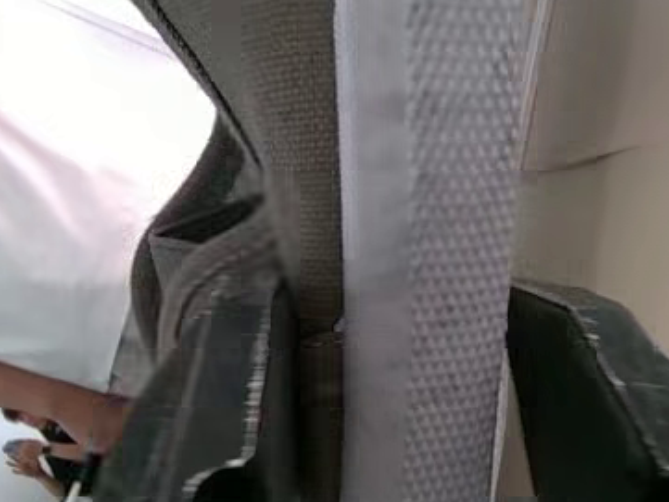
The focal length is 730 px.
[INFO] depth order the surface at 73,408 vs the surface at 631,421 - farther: the surface at 73,408
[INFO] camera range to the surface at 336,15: 0.08 m
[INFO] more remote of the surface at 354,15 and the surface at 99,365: the surface at 99,365
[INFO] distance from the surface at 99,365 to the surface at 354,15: 0.93 m
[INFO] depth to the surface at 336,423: 0.09 m
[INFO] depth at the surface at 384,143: 0.08 m
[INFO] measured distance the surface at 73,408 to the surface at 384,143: 0.94 m
